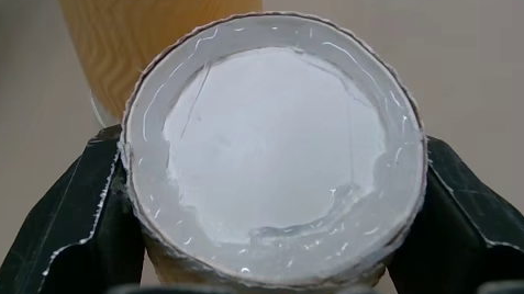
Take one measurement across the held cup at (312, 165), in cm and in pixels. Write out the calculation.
Real size ~ 4.7 cm
Edge pixels: (121, 157), (426, 171)
Apparent size = sqrt((426 - 121)**2 + (171 - 157)**2) = 305 px
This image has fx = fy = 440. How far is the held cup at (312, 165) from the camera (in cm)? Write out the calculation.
Distance = focal length * real size / apparent size = 440 * 4.7 / 305 = 6.8 cm
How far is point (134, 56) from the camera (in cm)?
11.1
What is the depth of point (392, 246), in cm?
6.2
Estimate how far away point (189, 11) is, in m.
0.099
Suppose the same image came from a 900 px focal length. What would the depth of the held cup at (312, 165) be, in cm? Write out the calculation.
Distance = focal length * real size / apparent size = 900 * 4.7 / 305 = 13.9 cm
